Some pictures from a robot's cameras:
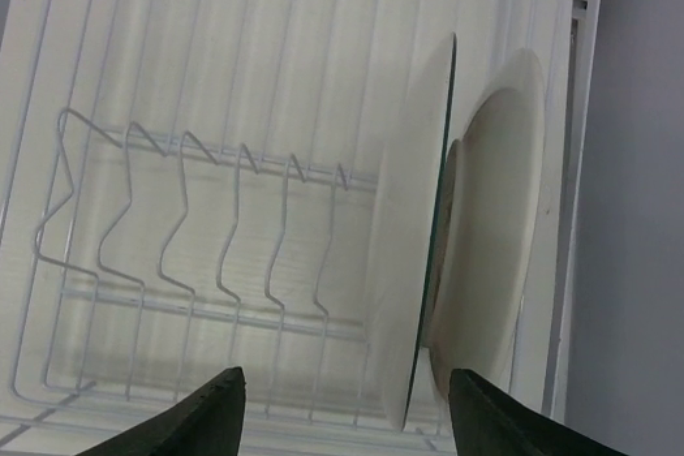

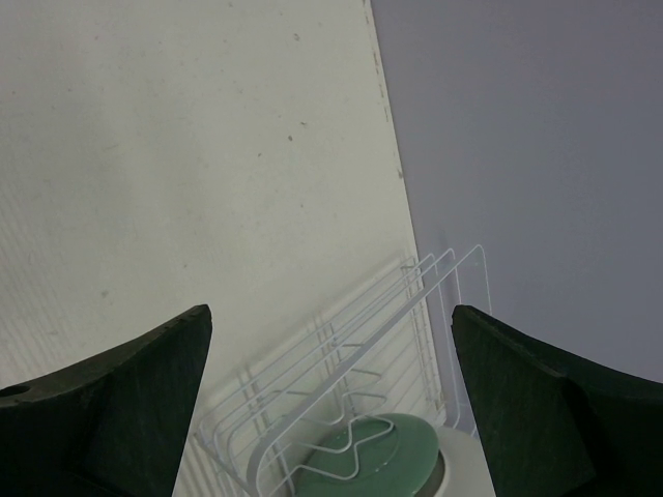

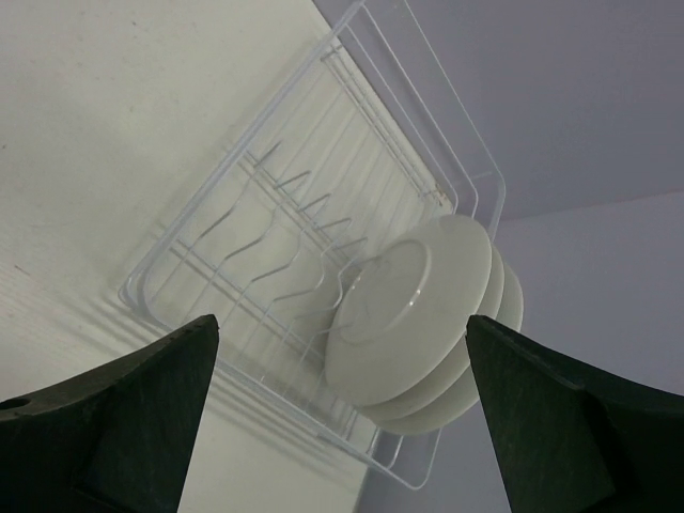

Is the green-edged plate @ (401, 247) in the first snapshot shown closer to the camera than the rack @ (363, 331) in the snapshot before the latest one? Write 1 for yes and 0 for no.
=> 1
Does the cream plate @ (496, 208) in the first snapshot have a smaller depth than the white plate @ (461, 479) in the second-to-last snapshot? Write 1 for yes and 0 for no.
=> 1
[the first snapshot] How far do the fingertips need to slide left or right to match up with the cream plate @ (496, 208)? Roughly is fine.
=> 5 cm right.
